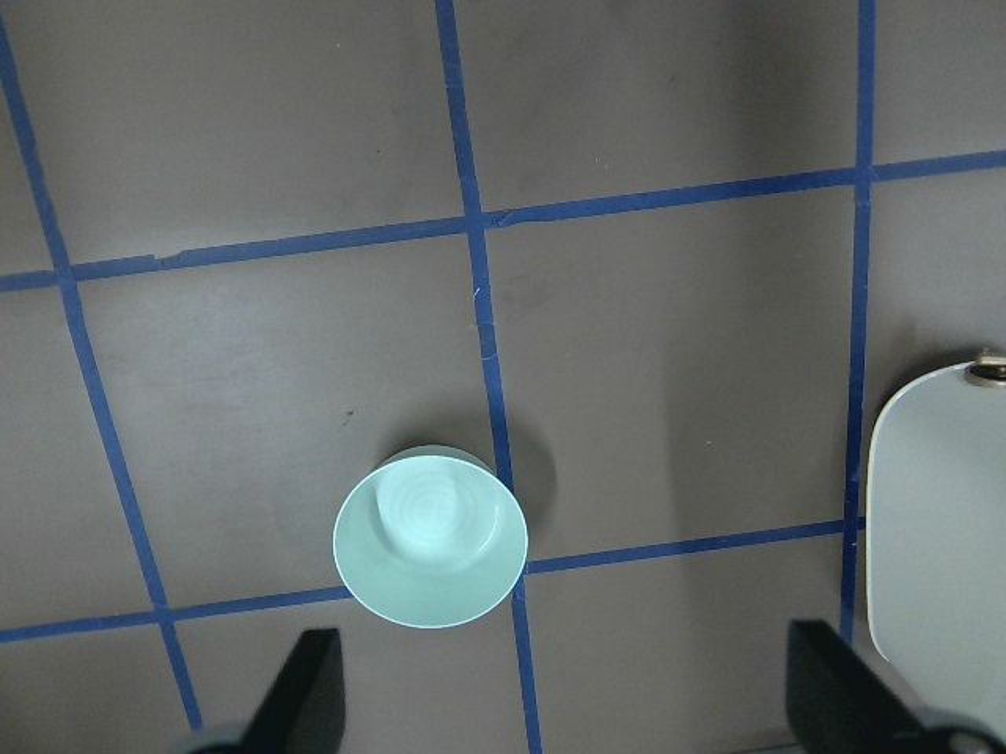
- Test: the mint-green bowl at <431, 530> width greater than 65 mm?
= Yes.
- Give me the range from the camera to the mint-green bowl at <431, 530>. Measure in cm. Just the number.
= 48.8
